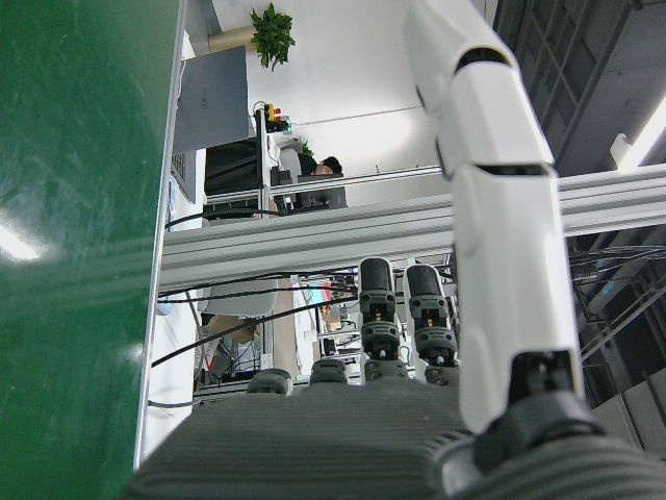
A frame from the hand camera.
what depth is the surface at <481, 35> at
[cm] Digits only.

11.1

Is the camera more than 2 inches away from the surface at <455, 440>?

Yep

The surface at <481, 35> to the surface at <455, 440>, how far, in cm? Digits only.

8.9

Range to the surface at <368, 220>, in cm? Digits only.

52.2

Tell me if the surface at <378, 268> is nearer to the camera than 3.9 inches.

Nope

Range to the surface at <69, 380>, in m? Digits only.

0.239

